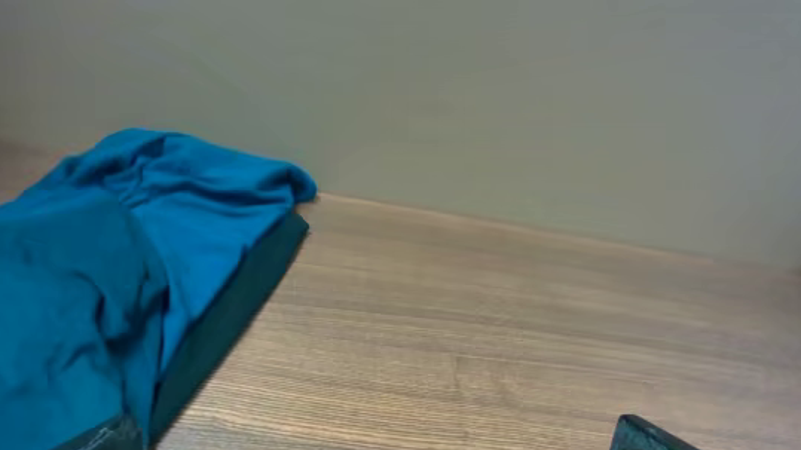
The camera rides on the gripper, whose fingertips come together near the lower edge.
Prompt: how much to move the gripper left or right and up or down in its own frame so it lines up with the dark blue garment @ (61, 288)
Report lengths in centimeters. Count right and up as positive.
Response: (-20.4, -7.3)

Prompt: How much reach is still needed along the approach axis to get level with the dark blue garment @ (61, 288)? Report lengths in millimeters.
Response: 196

